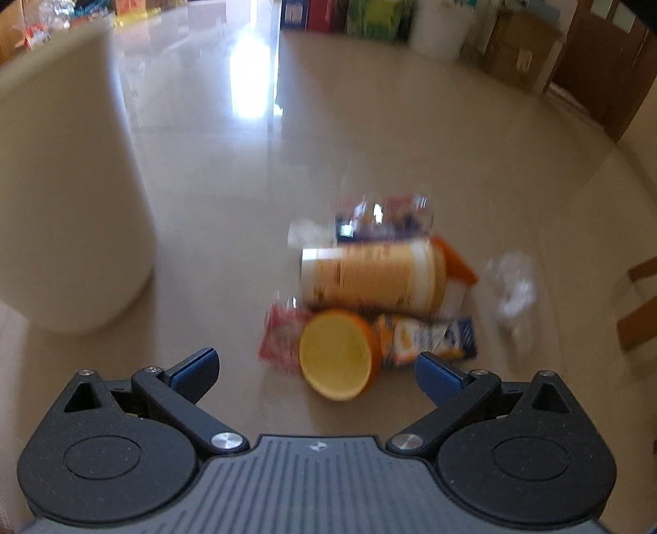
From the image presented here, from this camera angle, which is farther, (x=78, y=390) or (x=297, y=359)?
(x=297, y=359)

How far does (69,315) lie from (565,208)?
0.869 meters

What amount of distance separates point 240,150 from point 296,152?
0.088 meters

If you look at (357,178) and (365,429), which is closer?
(365,429)

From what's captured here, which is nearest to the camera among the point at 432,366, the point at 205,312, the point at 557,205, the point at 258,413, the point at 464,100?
the point at 432,366

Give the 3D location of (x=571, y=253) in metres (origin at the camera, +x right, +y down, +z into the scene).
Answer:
(0.483, -0.051, 0.431)

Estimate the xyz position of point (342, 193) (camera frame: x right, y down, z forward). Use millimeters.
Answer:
(34, -121, 412)

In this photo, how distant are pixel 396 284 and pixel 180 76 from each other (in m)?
0.751

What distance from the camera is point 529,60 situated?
2.736 ft

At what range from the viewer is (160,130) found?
0.463 metres

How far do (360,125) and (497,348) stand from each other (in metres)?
0.447

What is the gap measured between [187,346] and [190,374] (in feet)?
0.650

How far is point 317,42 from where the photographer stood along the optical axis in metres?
0.813

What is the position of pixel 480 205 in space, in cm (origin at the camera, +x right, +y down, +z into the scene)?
(27.0, -12.4, 44.6)

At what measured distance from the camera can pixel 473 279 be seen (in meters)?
0.308

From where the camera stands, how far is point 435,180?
18.11 inches

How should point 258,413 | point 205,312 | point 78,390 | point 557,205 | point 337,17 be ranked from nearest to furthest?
1. point 78,390
2. point 258,413
3. point 205,312
4. point 557,205
5. point 337,17

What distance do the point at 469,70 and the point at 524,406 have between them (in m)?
1.362

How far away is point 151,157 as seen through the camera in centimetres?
42.0

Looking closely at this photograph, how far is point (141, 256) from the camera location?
0.885 feet

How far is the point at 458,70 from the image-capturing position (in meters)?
0.876

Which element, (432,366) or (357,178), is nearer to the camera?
(432,366)

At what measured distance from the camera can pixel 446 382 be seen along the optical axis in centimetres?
9.9
